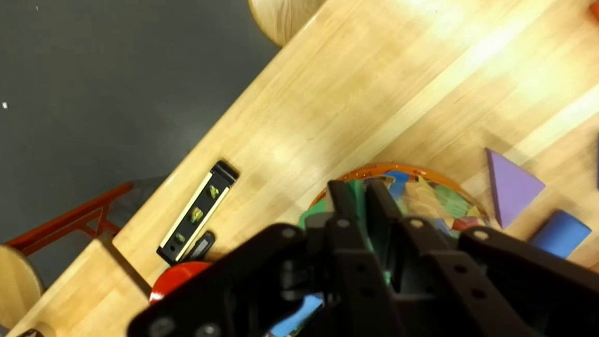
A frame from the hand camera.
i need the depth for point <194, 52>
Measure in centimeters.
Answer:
Approximately 175.4 centimeters.
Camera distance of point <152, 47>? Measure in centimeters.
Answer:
Estimated at 180.2 centimeters.
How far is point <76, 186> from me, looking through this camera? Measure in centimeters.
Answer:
Maybe 211.3 centimeters.
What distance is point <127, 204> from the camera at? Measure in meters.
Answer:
It's about 2.058 meters away.
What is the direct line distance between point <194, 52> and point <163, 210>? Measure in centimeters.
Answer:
About 125.5 centimeters, straight-line.
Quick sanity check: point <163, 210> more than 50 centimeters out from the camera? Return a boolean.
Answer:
true
